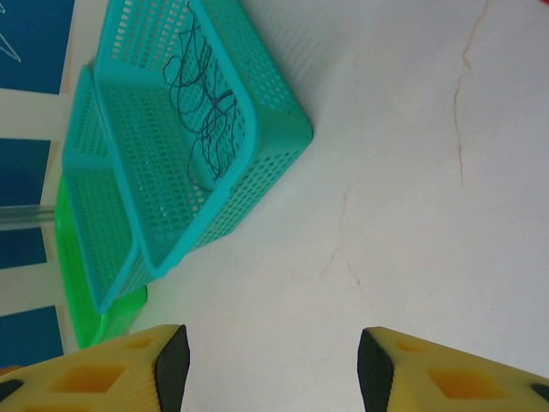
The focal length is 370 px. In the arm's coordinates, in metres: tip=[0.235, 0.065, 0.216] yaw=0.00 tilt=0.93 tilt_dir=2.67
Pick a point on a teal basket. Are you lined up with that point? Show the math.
Teal basket: at (205, 125)
Going straight down, the gripper lands at: (528, 247)
Gap right in the image ≈ -0.375 m
Gap up in the image ≈ 0.112 m
Image right, in the arm's axes = (cos(yaw), sin(yaw)) = (cos(0.00), sin(0.00)) = (1.000, 0.000)
Image up, in the arm's axes = (-sin(yaw), cos(yaw)) = (0.000, 1.000)
Move = gap right * image right + gap up * image up = -0.375 * (1.000, 0.000) + 0.112 * (0.000, 1.000) = (-0.375, 0.112) m
New position = tip + move = (0.235, 0.065) + (-0.375, 0.112) = (-0.140, 0.177) m
Length of the move = sqrt((-0.375)^2 + 0.112^2) = 0.391 m
Lined up (within 0.02 m)? 0.391 >= 0.02, so no
